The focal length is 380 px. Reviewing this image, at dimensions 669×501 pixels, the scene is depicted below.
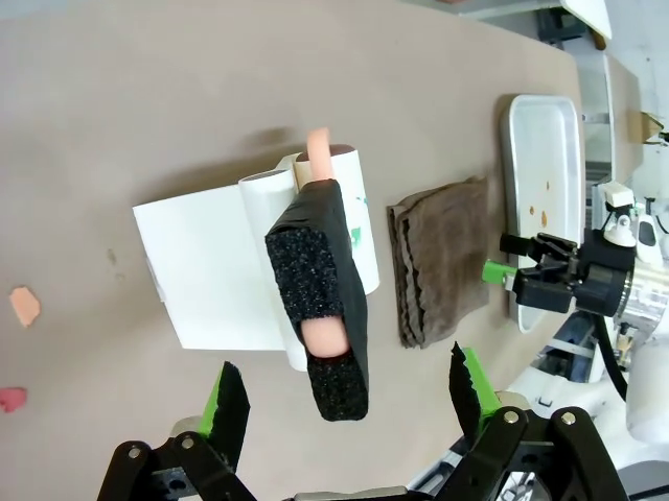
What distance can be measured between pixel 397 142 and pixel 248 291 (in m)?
0.216

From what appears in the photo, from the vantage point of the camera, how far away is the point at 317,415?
33.9 centimetres

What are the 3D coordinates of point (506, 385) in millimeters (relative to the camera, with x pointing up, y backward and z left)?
(-211, -626, -301)

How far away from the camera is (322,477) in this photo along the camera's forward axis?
362 millimetres

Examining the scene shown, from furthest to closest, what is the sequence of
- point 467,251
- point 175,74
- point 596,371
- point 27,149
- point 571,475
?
point 596,371 > point 467,251 > point 175,74 > point 27,149 > point 571,475

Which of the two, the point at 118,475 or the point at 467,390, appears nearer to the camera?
the point at 118,475

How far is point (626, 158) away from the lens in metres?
1.668

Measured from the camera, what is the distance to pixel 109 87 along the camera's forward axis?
18.2 centimetres

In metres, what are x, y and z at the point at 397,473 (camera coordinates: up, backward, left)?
(-0.273, -0.454, -0.075)

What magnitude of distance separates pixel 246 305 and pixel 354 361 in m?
0.102

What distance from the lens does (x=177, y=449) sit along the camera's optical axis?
0.086m

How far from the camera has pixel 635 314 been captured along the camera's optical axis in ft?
0.981

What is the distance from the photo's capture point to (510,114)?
0.431m

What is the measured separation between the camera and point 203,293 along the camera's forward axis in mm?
220

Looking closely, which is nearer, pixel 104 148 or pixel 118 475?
pixel 118 475

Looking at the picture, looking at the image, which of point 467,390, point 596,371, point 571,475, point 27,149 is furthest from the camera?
point 596,371

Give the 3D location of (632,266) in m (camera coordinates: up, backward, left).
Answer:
(0.004, -0.301, -0.292)

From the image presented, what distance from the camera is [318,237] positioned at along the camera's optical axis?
11.4cm

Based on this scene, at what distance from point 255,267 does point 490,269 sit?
0.273 meters

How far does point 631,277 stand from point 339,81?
33.4 centimetres

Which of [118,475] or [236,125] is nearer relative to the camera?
[118,475]

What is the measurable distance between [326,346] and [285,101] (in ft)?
0.674

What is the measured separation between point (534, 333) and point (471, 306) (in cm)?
29.9
